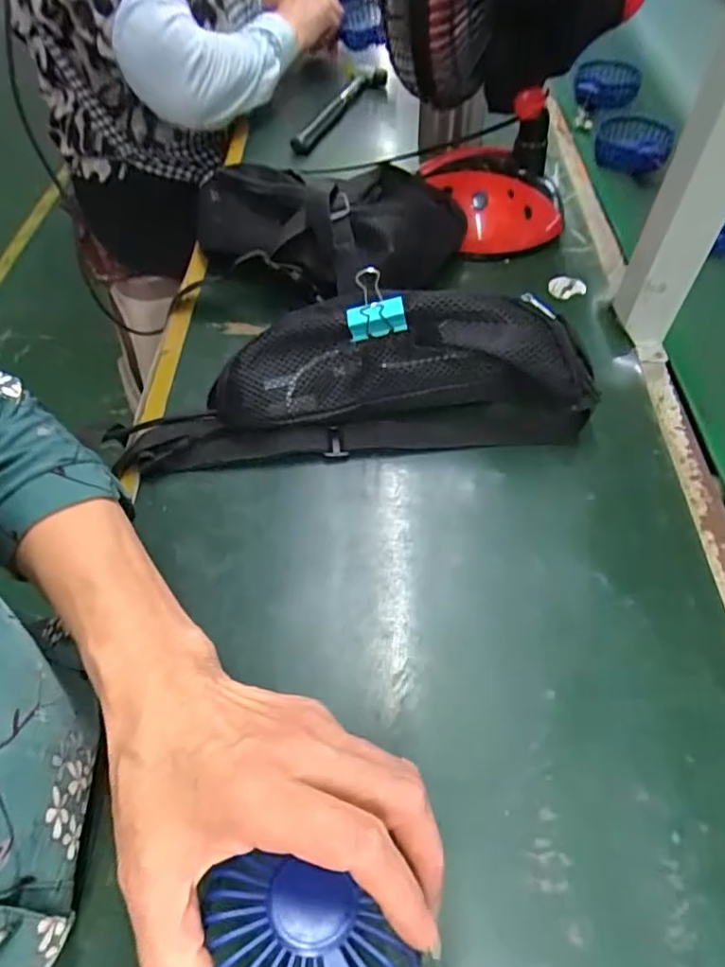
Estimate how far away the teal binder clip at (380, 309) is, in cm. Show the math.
Endpoints: (371, 266), (371, 339)
Physical size: about 5.3 cm
Size in pixels = 339 - 266 = 73 px
Focal length: about 590 px
Depth = focal length * physical size / size in pixels = 590 * 5.3 / 73 = 42.8 cm
